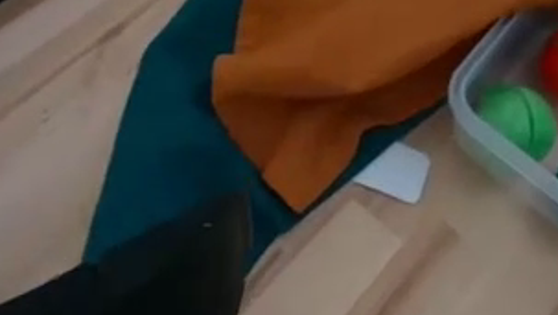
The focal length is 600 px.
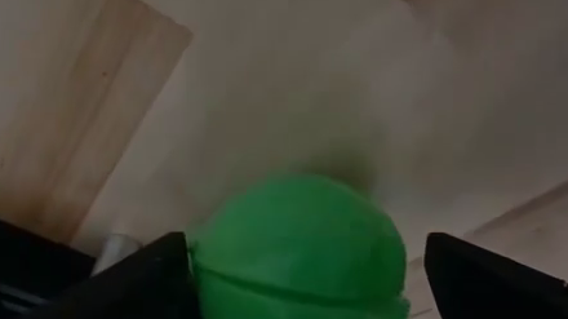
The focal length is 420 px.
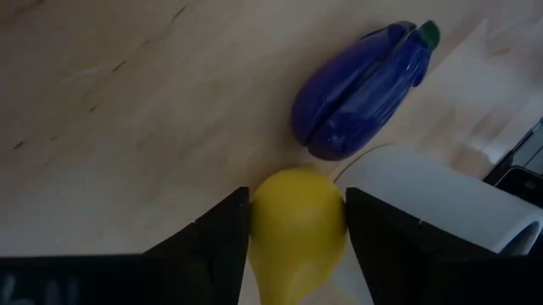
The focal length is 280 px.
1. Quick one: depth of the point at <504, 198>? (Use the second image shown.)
11.5 centimeters
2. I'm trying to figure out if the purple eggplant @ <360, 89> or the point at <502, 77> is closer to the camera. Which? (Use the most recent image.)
The purple eggplant @ <360, 89>
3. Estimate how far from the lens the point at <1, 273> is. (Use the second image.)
13.5 centimeters
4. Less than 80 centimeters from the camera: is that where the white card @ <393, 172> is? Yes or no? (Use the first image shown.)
Yes
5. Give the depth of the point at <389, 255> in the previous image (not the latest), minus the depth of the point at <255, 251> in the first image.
-26.4 centimeters
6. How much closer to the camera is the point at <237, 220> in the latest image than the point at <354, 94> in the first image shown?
26.4 centimeters
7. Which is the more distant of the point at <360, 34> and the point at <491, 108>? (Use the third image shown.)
The point at <491, 108>
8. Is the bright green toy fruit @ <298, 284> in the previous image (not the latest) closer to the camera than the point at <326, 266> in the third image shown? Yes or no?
Yes
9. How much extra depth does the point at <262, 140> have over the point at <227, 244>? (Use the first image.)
26.4 centimeters
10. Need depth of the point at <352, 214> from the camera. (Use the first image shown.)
36.2 centimeters
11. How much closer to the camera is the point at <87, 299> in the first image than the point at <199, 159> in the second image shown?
4.3 centimeters
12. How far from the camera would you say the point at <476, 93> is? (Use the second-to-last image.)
9.3 centimeters
